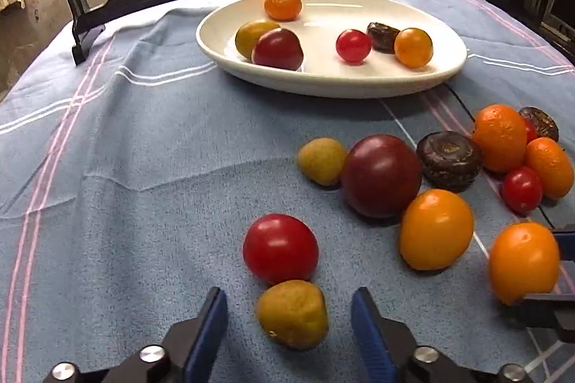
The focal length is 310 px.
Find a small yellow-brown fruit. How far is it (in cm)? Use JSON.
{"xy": [291, 315], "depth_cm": 10.5}
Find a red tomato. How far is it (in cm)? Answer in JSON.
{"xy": [280, 248], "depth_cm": 12.2}
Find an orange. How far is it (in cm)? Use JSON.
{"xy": [522, 263], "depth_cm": 9.9}
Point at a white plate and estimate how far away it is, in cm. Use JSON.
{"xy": [443, 73], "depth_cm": 18.3}
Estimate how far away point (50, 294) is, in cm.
13.2
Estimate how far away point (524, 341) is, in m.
0.108
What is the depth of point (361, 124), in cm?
20.3
